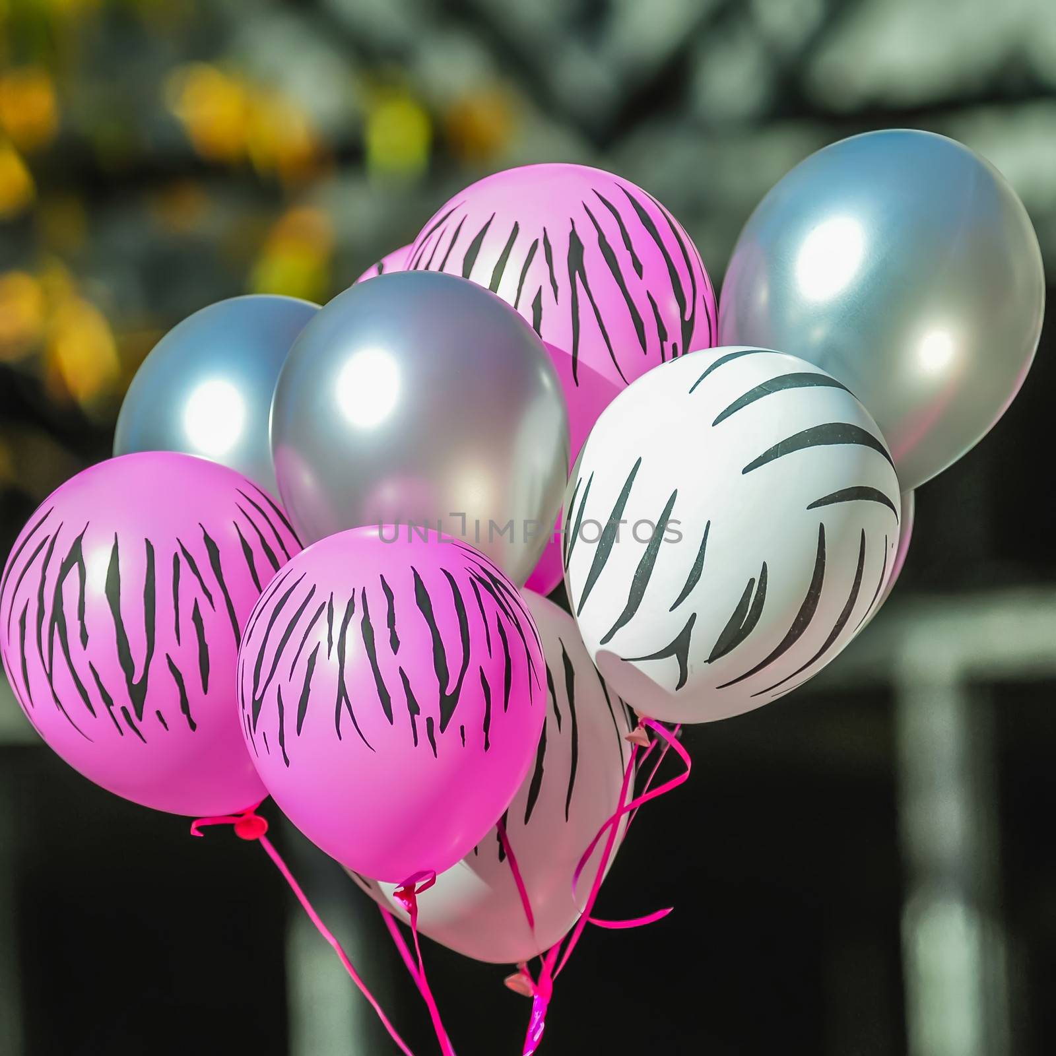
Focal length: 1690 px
Check whether the width of the metallic silver balloon at pixel (897, 288) is under 0.69 feet. Format: JSON
Answer:
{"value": false}
Test: the white balloon at pixel (726, 531) width greater than 0.5 feet? Format: JSON
Answer:
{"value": true}
Any idea how wide the pink zebra-striped balloon at pixel (391, 697) is? (Unit: feet) Format: JSON
Answer:
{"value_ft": 0.9}
